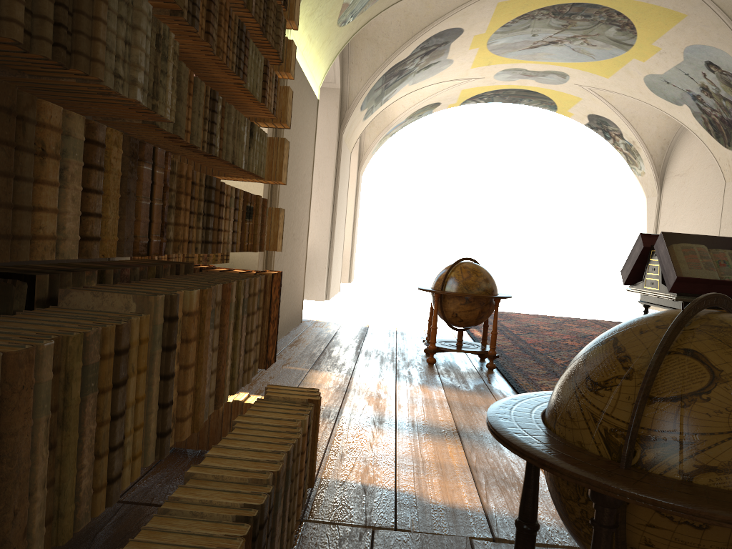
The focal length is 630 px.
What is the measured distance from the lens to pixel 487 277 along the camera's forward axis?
27.5ft

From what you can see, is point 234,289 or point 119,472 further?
point 234,289

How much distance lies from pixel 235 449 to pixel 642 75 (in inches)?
744

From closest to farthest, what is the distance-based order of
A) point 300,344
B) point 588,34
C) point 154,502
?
point 154,502
point 300,344
point 588,34

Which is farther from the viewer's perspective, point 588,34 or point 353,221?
point 353,221

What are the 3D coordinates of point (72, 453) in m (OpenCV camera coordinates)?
(-0.73, 0.42, 1.58)

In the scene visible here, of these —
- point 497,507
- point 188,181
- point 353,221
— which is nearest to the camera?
point 188,181

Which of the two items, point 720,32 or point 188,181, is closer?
point 188,181

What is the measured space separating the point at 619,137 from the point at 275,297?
22.9 meters

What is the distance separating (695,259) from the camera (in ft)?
25.1

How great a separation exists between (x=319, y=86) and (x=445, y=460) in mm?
8251

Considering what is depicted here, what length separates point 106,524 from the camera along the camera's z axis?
317cm

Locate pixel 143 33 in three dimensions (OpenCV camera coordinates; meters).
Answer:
(-0.59, -0.67, 1.67)

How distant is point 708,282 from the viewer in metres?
7.44

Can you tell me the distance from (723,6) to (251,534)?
50.3ft

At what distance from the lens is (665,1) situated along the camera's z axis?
13875 mm

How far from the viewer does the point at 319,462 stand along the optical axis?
14.1 ft

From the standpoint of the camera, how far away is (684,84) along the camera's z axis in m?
17.3

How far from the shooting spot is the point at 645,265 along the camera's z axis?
346 inches

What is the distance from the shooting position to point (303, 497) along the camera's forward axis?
3442mm

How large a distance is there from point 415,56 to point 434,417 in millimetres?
12574

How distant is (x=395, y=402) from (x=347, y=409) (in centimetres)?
64

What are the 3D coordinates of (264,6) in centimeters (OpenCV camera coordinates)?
(-48, -134, 303)
